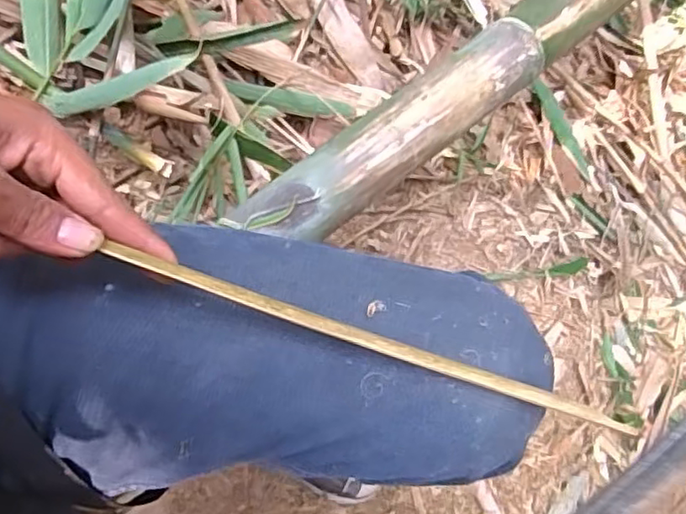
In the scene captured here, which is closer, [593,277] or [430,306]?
[430,306]

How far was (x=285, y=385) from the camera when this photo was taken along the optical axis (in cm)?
33.0

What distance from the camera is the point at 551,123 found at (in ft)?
4.324

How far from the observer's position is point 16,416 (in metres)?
0.347

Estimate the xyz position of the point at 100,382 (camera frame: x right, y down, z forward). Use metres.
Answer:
(-0.128, 0.066, 0.342)

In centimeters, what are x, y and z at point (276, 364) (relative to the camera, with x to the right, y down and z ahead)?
(-3.4, 5.5, 32.9)

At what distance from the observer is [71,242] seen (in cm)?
27.0

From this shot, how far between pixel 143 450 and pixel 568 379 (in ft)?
3.192

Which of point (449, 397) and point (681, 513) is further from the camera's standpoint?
point (681, 513)

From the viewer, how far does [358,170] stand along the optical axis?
586mm

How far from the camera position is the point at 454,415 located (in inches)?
12.64

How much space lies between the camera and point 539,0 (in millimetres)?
676

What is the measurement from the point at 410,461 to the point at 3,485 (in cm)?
22.1

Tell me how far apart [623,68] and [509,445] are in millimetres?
1613

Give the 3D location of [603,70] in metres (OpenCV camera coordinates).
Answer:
(0.707, -0.508, 1.703)

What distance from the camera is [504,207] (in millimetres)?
1187

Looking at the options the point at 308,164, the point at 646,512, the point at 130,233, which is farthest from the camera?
the point at 646,512

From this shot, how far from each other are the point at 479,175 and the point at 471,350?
862 mm

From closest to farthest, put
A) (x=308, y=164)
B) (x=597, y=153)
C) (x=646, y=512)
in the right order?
(x=308, y=164) < (x=646, y=512) < (x=597, y=153)

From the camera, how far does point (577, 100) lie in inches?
53.33

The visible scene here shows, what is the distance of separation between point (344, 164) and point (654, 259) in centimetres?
127.7

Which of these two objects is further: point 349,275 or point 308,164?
point 308,164

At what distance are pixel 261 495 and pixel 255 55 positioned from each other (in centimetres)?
52.9
